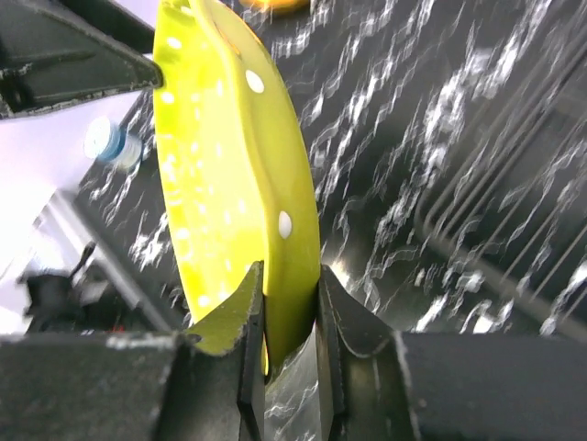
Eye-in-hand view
The camera sees the surface at (9,224) at a depth of 27.3in.
Checking the surface at (393,59) against the surface at (220,122), the farther from the camera turns out to be the surface at (393,59).
The surface at (148,163) and the surface at (9,224) sit about 12.8in from each other.
